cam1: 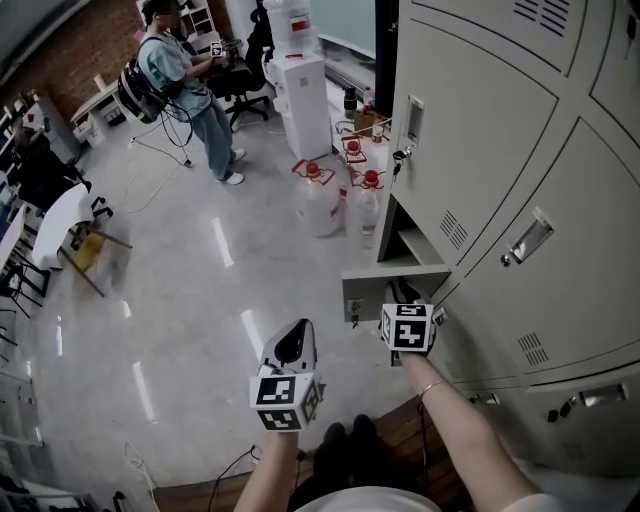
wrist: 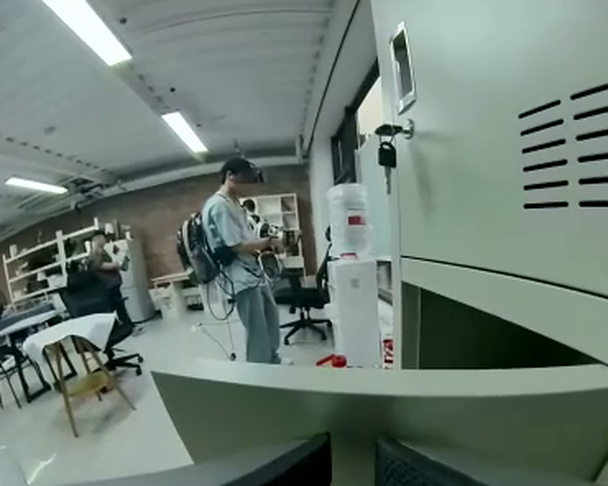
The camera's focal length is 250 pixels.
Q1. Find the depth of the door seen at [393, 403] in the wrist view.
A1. Around 8.5 cm

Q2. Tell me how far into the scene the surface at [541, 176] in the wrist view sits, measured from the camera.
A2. Around 10.4 cm

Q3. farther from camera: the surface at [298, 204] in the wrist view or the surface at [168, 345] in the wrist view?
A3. The surface at [298, 204] in the wrist view

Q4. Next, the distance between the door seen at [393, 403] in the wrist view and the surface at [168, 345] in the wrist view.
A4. Around 363.7 cm

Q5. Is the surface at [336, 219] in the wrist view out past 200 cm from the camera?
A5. No

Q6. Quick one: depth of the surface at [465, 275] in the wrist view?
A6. Around 17.1 cm

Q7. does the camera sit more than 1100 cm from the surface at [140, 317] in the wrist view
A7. No

